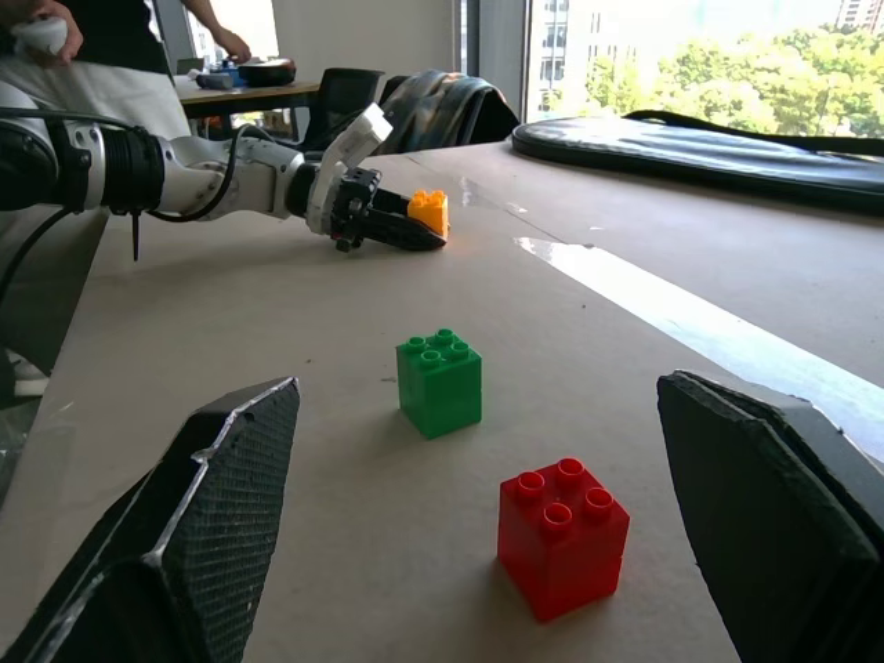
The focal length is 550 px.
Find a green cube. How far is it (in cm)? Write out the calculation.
Location: (439, 369)
Opposite edges: (437, 333), (443, 434)
Apparent size = sqrt((443 - 437)^2 + (434 - 333)^2) = 101 px
Real size ≈ 4.9 cm
Distance from the camera = focal length * real size / apparent size = 550 * 4.9 / 101 = 26.7 cm
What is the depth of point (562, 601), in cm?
17.9
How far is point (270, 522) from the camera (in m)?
0.086
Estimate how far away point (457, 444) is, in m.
0.261
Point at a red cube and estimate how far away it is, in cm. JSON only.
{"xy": [562, 525], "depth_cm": 16.7}
